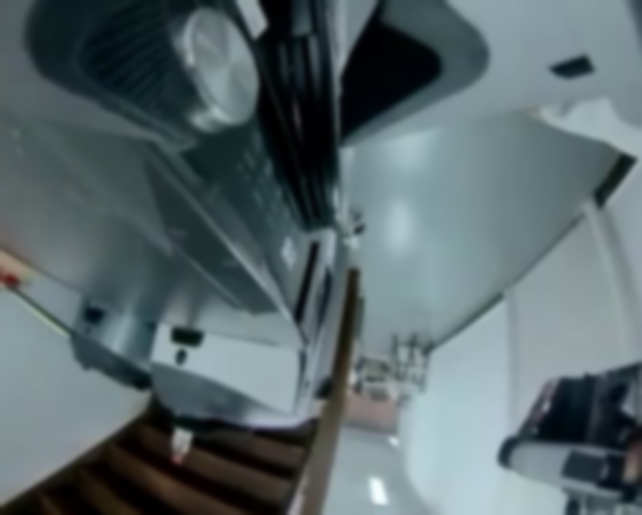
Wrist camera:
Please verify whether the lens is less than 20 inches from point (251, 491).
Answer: No
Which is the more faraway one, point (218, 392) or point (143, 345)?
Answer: Point (143, 345)
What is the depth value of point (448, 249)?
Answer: 68.6 inches
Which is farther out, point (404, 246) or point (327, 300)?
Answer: Point (404, 246)
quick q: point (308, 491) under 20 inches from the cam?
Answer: No
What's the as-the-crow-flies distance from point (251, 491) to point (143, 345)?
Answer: 39.1 inches
